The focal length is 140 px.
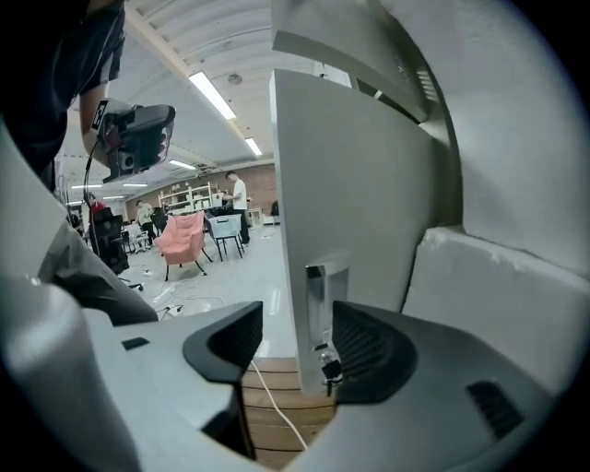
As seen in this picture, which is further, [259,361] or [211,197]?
[211,197]

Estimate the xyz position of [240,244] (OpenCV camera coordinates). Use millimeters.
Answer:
(-1034, 193, 2531)

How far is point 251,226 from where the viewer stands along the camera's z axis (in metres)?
4.766

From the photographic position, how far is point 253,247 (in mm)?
2713

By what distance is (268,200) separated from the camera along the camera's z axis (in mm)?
4801

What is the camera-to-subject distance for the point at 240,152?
4078mm

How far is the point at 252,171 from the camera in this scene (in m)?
4.511

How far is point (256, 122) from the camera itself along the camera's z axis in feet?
8.593

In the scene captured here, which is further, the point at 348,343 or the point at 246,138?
the point at 246,138

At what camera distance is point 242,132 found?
292.4 centimetres

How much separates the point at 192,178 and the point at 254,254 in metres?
4.666

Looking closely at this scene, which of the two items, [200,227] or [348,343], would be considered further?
[200,227]

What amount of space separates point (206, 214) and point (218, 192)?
10.232 feet

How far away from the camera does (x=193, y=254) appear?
1.568 metres

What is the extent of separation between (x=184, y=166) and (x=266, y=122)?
3.186 m

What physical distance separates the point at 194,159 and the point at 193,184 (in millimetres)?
1232

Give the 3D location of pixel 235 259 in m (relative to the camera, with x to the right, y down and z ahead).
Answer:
(-0.963, 0.406, 2.148)
